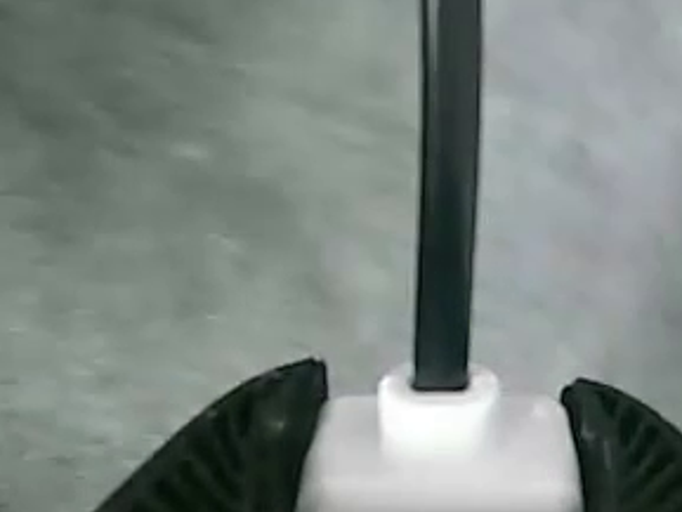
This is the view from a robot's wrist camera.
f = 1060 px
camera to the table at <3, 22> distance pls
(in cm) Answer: 21.1 cm
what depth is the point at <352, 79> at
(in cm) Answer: 20.7 cm
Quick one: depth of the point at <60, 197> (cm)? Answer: 22.5 cm
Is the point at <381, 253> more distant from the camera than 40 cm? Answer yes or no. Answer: No
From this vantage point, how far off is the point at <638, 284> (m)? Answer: 0.219 m
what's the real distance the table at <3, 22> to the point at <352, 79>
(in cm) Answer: 6.6 cm
